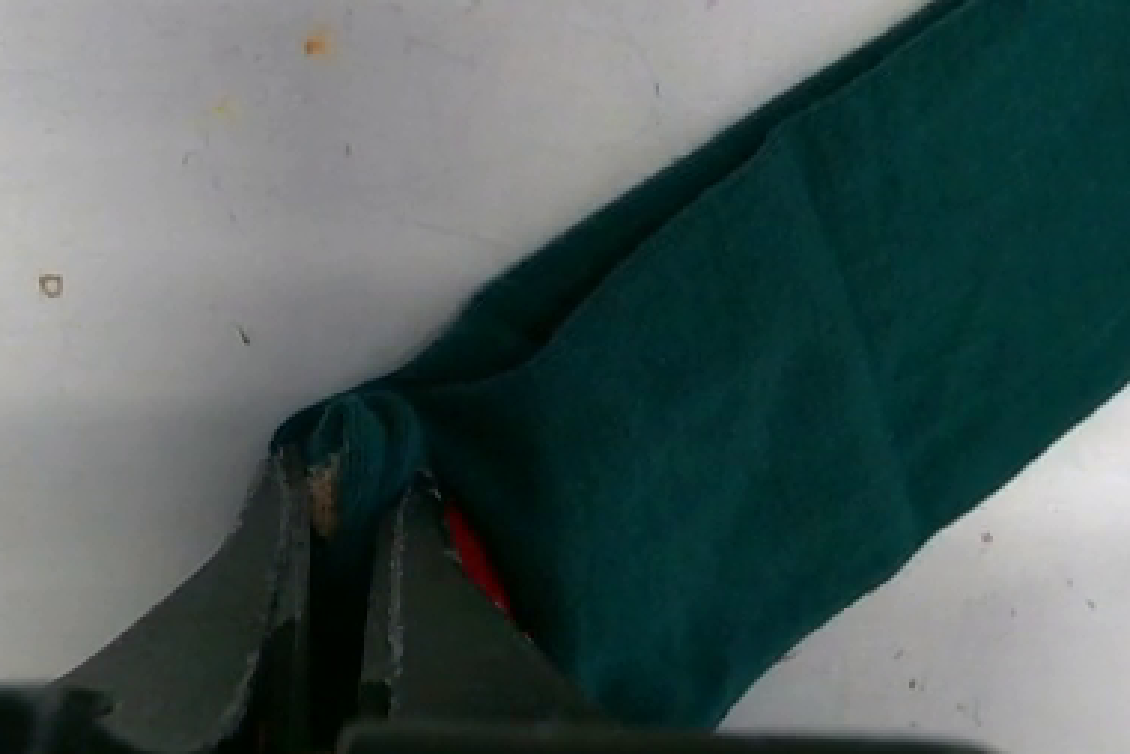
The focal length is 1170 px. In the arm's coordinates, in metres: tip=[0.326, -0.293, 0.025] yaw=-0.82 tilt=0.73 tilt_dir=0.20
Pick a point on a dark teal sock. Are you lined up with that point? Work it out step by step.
Dark teal sock: at (863, 332)
Spot straight below the gripper: (329, 458)
Offset right in the picture ≈ 0.087 m
Offset up in the picture ≈ 0.011 m
Picture right, in the arm's axes = (cos(yaw), sin(yaw)) = (cos(-0.82), sin(-0.82)) = (0.682, -0.731)
Picture up, in the arm's axes = (-sin(yaw), cos(yaw)) = (0.731, 0.682)
Move = offset right × picture right + offset up × picture up = 0.087 × (0.682, -0.731) + 0.011 × (0.731, 0.682) = (0.067, -0.056) m
New position = tip + move = (0.326, -0.293) + (0.067, -0.056) = (0.393, -0.349) m
Distance to move = √(0.067² + (-0.056)²) = 0.087 m
Lined up (within 0.02 m)? 0.087 ≥ 0.02, so no
